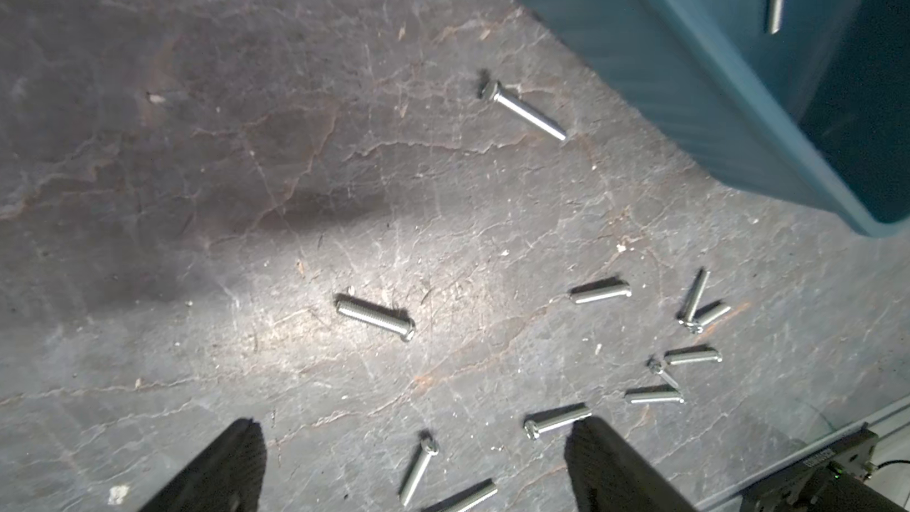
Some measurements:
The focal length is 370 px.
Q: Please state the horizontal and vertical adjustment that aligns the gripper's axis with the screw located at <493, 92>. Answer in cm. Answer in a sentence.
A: The alignment correction needed for the screw located at <493, 92> in the tool frame is 3.0 cm right and 6.9 cm up.
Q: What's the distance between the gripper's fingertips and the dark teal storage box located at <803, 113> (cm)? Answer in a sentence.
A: Measured at the fingertips, my distance to the dark teal storage box is 26.5 cm.
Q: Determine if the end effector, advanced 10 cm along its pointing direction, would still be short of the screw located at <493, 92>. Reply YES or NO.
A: NO
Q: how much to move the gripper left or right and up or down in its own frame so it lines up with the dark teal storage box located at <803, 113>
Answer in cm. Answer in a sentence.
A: In the gripper's own frame, pointing the fingers straight at the dark teal storage box located at <803, 113> calls for a shift of 21.5 cm right and 5.1 cm up.
